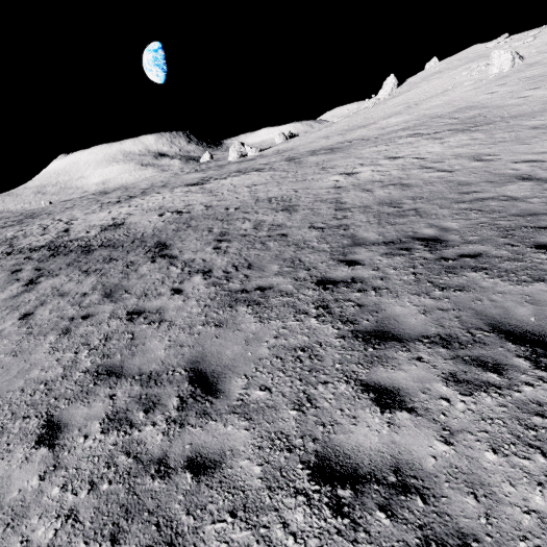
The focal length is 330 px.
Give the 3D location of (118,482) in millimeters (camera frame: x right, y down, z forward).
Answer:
(-1520, 2067, 3286)

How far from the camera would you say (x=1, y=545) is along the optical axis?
297 cm

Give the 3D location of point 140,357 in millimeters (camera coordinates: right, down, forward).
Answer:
(-2144, 1380, 5505)

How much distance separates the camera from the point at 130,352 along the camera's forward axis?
574 cm

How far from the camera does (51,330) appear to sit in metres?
7.51

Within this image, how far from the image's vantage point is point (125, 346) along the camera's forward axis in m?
6.01

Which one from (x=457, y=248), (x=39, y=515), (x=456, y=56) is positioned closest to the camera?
(x=39, y=515)

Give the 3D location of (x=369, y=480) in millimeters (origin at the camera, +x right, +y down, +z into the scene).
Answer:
(807, 1740, 2649)

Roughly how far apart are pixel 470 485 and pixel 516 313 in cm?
277

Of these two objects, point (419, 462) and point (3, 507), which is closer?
point (419, 462)

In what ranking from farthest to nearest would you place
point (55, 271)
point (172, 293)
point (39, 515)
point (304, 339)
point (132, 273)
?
point (55, 271)
point (132, 273)
point (172, 293)
point (304, 339)
point (39, 515)

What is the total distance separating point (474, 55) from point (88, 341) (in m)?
63.9

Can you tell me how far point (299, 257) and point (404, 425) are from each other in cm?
559

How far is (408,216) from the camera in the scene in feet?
31.0

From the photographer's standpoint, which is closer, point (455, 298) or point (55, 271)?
point (455, 298)

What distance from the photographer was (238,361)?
15.6 feet

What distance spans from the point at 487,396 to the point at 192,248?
10.0 m

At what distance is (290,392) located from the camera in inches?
153

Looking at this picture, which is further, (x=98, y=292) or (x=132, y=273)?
(x=132, y=273)

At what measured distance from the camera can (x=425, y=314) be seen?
473cm

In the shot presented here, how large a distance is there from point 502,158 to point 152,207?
21.4 m

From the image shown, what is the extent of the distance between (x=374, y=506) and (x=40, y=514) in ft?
10.2

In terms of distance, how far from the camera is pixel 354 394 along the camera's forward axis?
11.8ft
